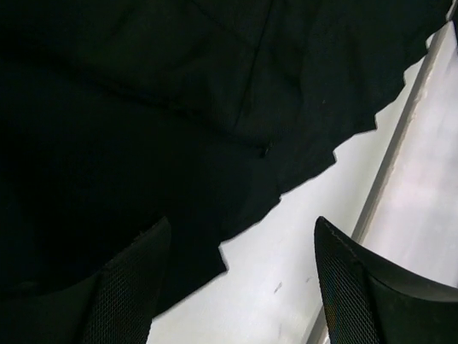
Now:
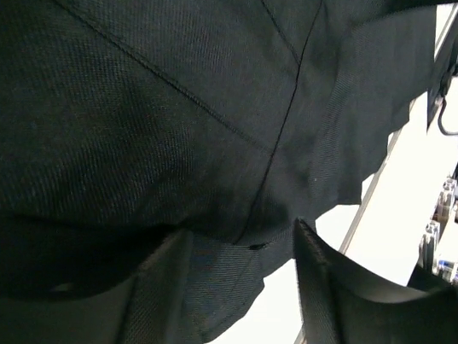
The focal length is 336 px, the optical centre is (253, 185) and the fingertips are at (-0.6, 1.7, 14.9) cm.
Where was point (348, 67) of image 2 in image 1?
out of view
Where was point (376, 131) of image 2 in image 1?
[386, 59]
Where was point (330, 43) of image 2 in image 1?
out of view
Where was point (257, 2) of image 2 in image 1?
out of view
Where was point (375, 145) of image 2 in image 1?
[388, 75]
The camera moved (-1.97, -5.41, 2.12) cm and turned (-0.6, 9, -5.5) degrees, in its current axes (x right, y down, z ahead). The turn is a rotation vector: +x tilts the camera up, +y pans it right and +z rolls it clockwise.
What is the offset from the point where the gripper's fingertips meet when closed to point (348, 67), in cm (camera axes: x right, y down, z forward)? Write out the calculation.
In image 1: out of view, so can't triangulate
Depth ≈ 20.9 cm
Right of the camera = (x − centre x) × depth / focal length = (348 − 253) × 20.9 / 336 = 5.9 cm
Down from the camera = (y − centre y) × depth / focal length = (67 − 185) × 20.9 / 336 = -7.3 cm
From the fingertips = (right, down, depth) − fingertips = (5.9, -7.3, 20.9) − (-0.6, 1.7, 14.9) = (6.5, -9.0, 6.0) cm
Between the fingers? no
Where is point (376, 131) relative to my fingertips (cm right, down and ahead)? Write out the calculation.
In image 1: (386, 59)
Lens distortion: small
Corrected for the turn = (386, 59) rotated by (0.6, -9, 5.5) degrees = (339, 72)
Shift in y = 72 − 131 = -59 px
Pixels from centre = 72 − 185 = -113 px
Depth = (focal length × move down − pixels from centre × move ahead) / shift = (336 × (-5.41) − (-113) × 2.12) / (-59) = (-1817.76 − (-239.56)) / (-59) = -1578.2 / (-59) = 26.7 cm
Right of the camera = (x − centre x) × depth / focal length = (376 − 253) × 26.7 / 336 = 9.8 cm
Down from the camera = (y − centre y) × depth / focal length = (131 − 185) × 26.7 / 336 = -4.3 cm
From the fingertips = (right, down, depth) − fingertips = (9.8, -4.3, 26.7) − (-0.6, 1.7, 14.9) = (10.4, -6.0, 11.8) cm
Between the fingers? no
